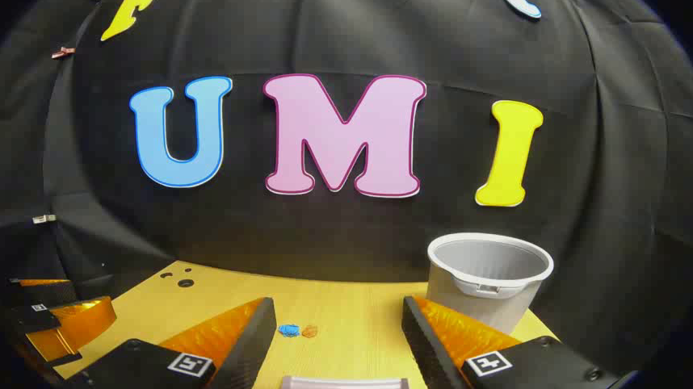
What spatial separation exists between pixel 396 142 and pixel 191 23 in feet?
2.24

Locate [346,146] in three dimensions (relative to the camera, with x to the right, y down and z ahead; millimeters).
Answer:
(0, -123, 576)

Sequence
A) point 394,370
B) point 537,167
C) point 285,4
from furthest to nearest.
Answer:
point 537,167 > point 285,4 > point 394,370

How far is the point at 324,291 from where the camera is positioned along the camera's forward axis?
0.64 m

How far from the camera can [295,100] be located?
0.54m

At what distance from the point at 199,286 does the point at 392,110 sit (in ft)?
2.36

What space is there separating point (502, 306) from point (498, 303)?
0.01 metres

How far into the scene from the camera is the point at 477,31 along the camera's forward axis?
478mm

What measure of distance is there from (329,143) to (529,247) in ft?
1.61

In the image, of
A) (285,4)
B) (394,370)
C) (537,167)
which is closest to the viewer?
(394,370)

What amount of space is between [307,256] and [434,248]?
373mm

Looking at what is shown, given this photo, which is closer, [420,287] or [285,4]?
[285,4]

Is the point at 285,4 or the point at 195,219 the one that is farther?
the point at 195,219

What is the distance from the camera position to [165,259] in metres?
0.68

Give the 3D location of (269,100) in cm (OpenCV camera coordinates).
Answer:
(-17.9, -24.9, 54.9)

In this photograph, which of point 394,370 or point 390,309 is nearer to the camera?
point 394,370

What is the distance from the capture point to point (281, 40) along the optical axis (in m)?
0.50

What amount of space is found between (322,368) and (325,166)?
0.48 meters

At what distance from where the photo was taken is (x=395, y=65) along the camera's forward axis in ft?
1.71

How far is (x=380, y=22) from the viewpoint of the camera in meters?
0.49

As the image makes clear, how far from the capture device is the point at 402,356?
39.5 centimetres

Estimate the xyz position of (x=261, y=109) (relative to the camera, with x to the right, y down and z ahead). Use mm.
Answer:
(-199, -228, 556)

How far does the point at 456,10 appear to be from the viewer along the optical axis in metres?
0.46
